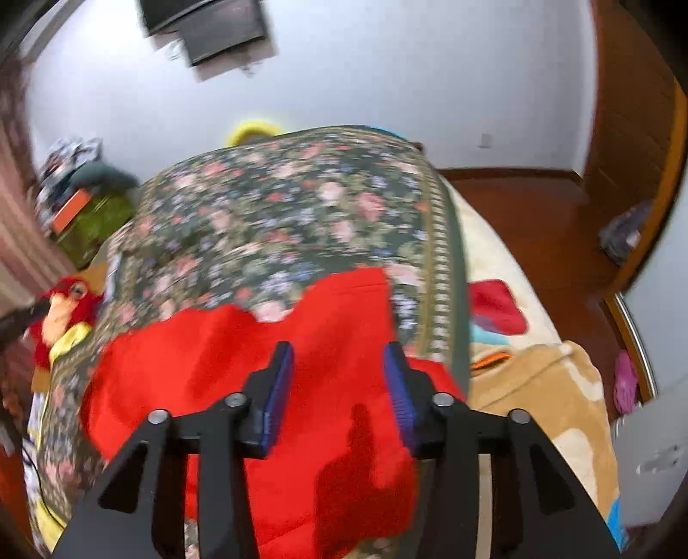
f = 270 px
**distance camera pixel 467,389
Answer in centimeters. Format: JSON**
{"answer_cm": 21.8}

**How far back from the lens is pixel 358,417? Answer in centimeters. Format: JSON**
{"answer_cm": 19.7}

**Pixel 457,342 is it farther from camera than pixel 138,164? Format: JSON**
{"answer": false}

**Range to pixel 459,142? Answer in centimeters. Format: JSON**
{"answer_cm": 121.9}

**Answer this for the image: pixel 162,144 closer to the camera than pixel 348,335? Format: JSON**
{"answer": false}

